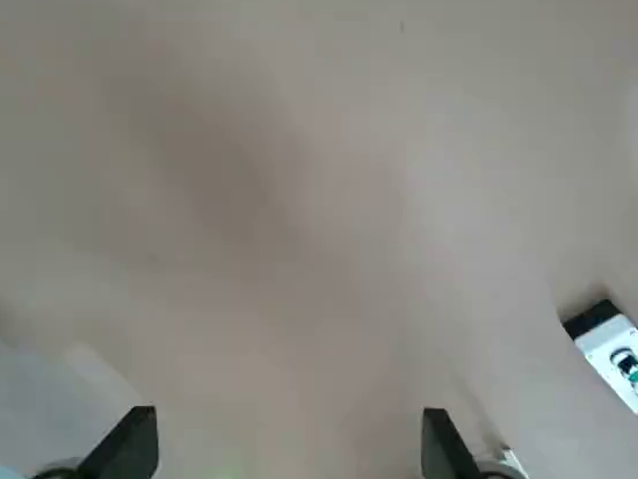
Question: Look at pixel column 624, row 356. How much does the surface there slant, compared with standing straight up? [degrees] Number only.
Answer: 81

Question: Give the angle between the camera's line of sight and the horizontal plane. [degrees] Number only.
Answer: 62

